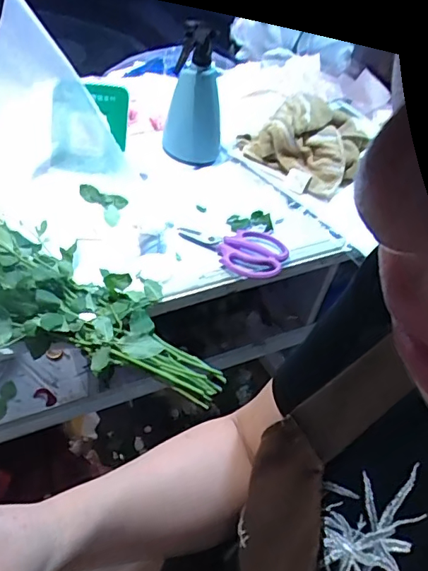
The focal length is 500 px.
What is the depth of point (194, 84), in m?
0.788
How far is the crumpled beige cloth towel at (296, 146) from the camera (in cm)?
85.5
